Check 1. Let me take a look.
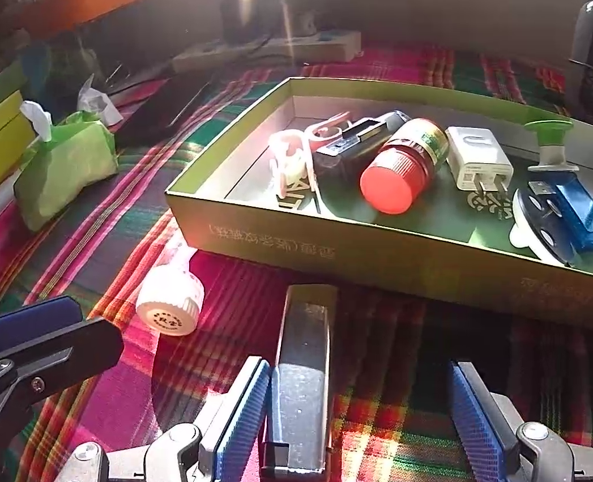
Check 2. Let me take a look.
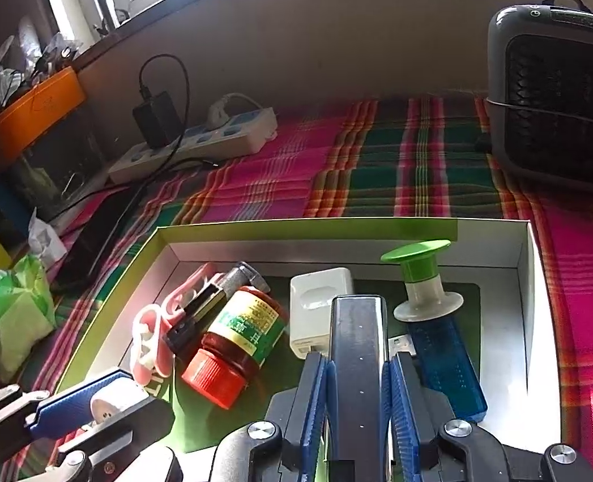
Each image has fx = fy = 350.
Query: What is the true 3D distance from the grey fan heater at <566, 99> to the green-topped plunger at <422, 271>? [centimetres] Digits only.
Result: 15.3
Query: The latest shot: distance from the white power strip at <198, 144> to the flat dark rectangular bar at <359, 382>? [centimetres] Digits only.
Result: 35.0
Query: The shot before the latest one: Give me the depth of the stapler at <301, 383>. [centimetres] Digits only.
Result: 10.7
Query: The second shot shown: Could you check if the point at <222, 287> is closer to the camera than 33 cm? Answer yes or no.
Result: Yes.
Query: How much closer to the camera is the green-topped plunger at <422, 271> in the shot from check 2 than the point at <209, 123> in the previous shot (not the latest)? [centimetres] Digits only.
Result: 13.3
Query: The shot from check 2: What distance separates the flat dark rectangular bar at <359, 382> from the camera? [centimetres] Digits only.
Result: 10.5
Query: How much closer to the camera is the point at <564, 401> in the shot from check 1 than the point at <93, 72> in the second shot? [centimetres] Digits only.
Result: 39.1
